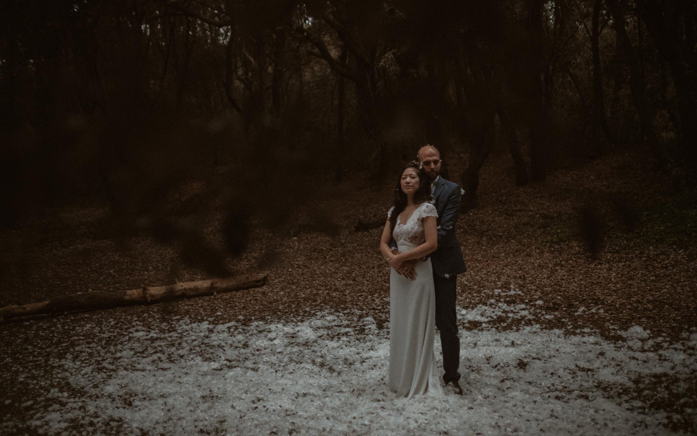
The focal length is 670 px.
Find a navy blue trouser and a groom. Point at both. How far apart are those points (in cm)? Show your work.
Navy blue trouser: pixel (447, 324), depth ≈ 485.2 cm
Groom: pixel (444, 260), depth ≈ 478.3 cm
Difference in the image plane ≈ 46.7 cm
Depth difference = 485.2 − 478.3 = 6.9 cm
Total distance = √(difference in the image plane² + depth difference²) = √(46.7² + 6.9²) = 47.2 cm
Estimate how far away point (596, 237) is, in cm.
236.6
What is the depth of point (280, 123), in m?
2.390
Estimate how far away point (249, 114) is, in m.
2.385
